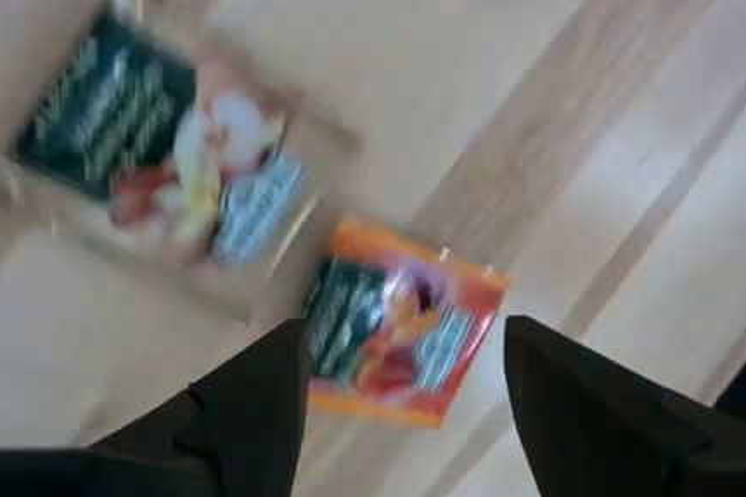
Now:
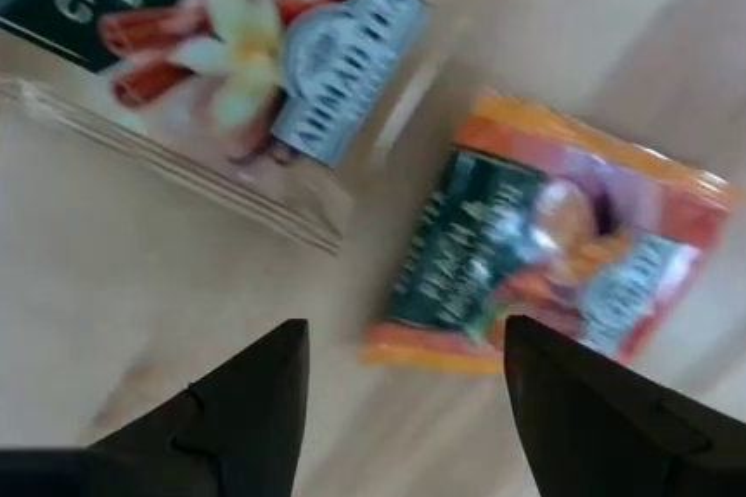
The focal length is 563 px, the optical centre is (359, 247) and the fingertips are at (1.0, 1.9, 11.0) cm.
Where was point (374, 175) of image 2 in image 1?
[276, 271]
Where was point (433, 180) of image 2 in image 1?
[315, 273]
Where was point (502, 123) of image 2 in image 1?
[358, 237]
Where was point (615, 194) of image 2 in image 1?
[431, 283]
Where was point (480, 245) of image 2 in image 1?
[346, 317]
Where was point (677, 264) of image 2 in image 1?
[474, 328]
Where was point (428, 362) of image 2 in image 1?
[314, 403]
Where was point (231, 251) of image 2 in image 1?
[175, 323]
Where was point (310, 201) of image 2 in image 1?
[233, 288]
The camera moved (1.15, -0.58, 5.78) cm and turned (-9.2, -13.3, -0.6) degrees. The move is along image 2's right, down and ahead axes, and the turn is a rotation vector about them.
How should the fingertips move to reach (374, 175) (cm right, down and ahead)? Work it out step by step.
Same point in image 1: (276, 271)
Lens distortion: small
With the camera's turn undone = (276, 271) rotated by (9.2, 13.3, 0.6) degrees = (408, 180)
Disparity in x = 408 - 374 = 34 px
Pixels from centre = 408 - 359 = 49 px
Depth = (focal length · move right - pixels from centre · move ahead) / disparity = (563 · 1.15 - 49 · 5.78) / 34 = (647.45 - 283.22) / 34 = 364.23 / 34 = 10.7 cm
Right of the camera = (x - centre x) · depth / focal length = (374 - 359) · 10.7 / 563 = 0.3 cm
Down from the camera = (y - centre y) · depth / focal length = (175 - 247) · 10.7 / 563 = -1.4 cm
From the fingertips = (right, down, depth) - fingertips = (0.3, -1.4, 10.7) - (1.0, 1.9, 11.0) = (-0.7, -3.3, -0.3) cm
Between the fingers? no
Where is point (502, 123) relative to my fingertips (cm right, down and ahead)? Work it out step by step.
Same point in image 1: (358, 237)
Lens distortion: small, but the point shifts too little to triangulate reliably
Depth ≈ 11.1 cm
Right of the camera = (x - centre x) · depth / focal length = (502 - 359) · 11.1 / 563 = 2.8 cm
Down from the camera = (y - centre y) · depth / focal length = (123 - 247) · 11.1 / 563 = -2.4 cm
From the fingertips = (right, down, depth) - fingertips = (2.8, -2.4, 11.1) - (1.0, 1.9, 11.0) = (1.8, -4.3, 0.1) cm
Between the fingers? no
